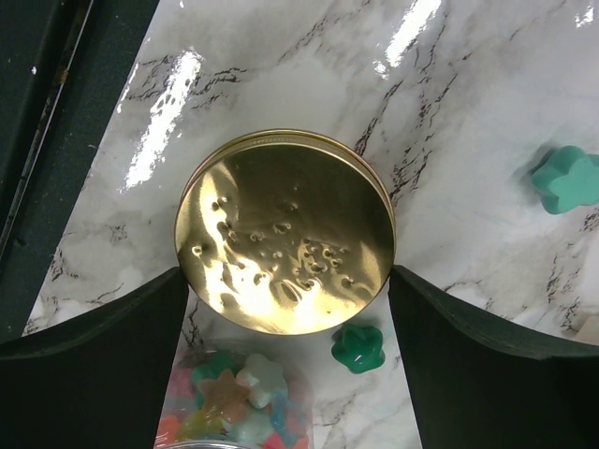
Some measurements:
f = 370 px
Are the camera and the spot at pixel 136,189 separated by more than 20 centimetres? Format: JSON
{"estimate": false}
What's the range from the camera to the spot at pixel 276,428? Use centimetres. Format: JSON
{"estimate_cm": 15.0}
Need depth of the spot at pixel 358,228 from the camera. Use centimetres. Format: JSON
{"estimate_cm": 14.2}
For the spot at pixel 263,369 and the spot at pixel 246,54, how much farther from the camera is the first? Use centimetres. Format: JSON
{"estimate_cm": 4.5}
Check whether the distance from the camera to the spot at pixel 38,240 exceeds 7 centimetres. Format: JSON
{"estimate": true}
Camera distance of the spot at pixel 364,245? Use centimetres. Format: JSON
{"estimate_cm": 14.5}
